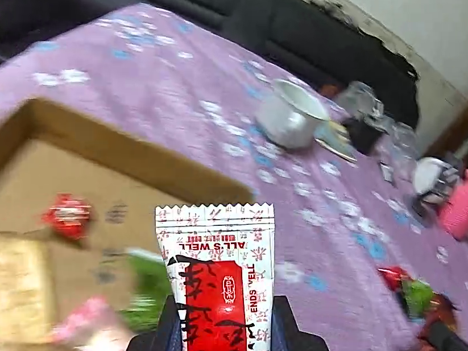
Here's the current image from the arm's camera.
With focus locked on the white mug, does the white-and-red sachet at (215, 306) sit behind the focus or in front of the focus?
in front of the focus
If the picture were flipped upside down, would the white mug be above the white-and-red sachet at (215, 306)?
no
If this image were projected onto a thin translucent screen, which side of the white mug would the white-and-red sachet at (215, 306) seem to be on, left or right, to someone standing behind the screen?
right
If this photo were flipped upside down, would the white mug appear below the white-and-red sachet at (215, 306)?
yes
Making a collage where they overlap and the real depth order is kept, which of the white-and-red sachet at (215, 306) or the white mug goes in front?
the white-and-red sachet
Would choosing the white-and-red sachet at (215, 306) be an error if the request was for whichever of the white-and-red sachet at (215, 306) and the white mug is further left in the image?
no
